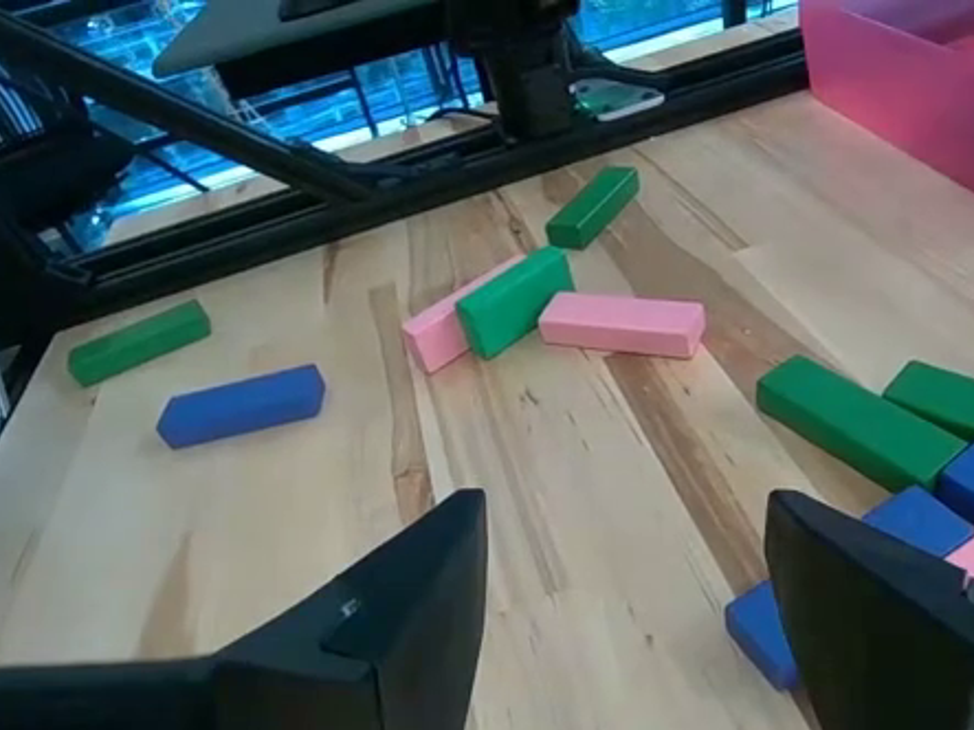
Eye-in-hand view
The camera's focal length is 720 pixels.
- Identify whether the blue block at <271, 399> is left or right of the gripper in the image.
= left
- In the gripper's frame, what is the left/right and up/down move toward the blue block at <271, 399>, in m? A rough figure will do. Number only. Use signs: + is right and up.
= -0.16, -0.06
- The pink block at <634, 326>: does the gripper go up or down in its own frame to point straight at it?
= down
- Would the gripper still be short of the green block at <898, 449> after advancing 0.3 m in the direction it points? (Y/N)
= N
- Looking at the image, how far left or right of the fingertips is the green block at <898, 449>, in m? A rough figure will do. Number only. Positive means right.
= 0.10
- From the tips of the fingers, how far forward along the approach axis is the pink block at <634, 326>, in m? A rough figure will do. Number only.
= 0.22
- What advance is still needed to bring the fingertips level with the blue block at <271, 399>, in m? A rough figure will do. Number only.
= 0.22
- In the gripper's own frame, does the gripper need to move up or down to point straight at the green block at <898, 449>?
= down
